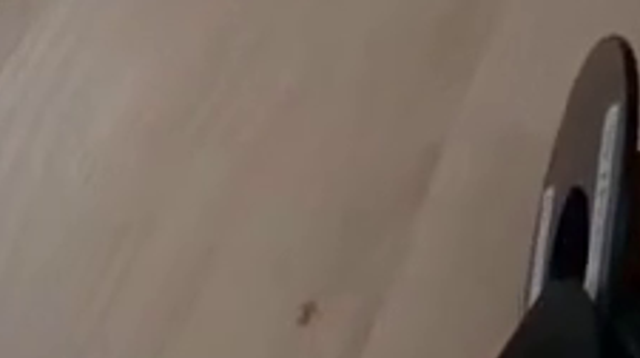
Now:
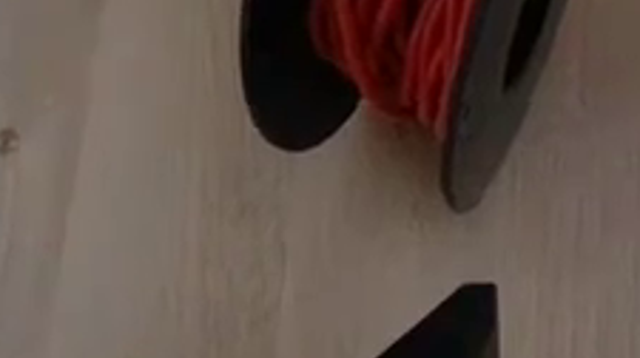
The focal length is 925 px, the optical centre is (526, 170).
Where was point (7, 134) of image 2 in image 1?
[309, 308]
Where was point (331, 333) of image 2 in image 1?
out of view
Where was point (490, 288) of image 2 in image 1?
on the gripper
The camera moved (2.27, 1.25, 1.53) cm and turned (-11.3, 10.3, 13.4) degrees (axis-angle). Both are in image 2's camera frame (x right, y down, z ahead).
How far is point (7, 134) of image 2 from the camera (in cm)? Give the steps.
In image 1: (309, 308)
Lens distortion: small
Corrected for the turn = (309, 308) rotated by (11.3, -10.3, -13.4) degrees = (149, 197)
Parallax in x = 149 - 7 = 142 px
Pixels from centre = 149 - 526 = -377 px
Depth = (focal length * move right - pixels from centre * move ahead) / parallax = (925 * 2.27 - (-377) * 1.53) / 142 = (2099.75 - (-576.81)) / 142 = 2676.56 / 142 = 18.8 cm
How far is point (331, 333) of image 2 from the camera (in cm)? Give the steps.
In image 1: out of view, so can't triangulate
Depth by eye ≈ 16.8 cm
